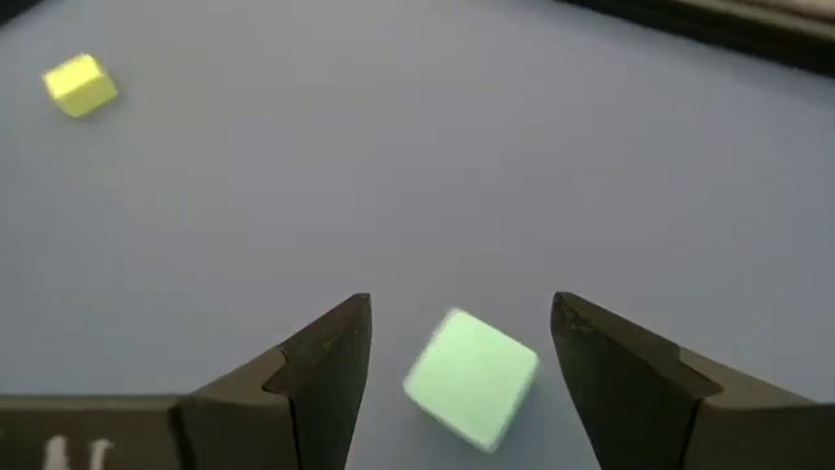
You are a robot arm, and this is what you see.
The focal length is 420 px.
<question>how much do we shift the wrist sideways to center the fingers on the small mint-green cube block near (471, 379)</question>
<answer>0.4 centimeters right to line up with the small mint-green cube block near (471, 379).</answer>
